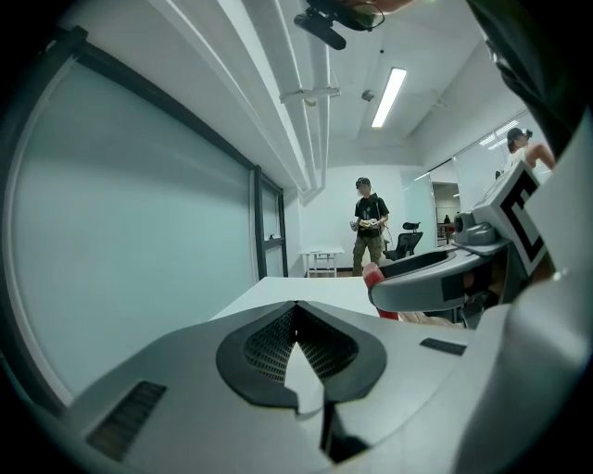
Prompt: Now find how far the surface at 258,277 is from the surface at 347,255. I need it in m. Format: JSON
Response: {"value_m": 2.391}

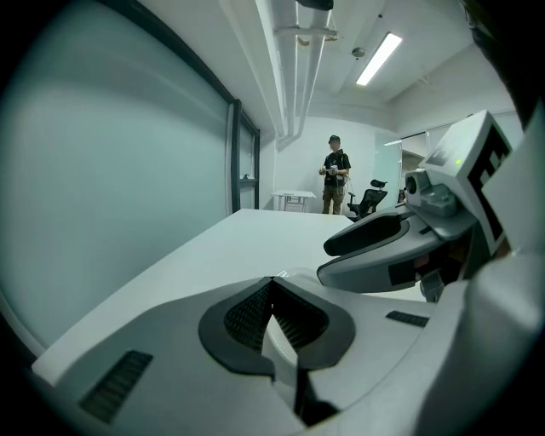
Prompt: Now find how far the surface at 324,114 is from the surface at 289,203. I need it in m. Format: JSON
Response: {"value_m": 2.458}

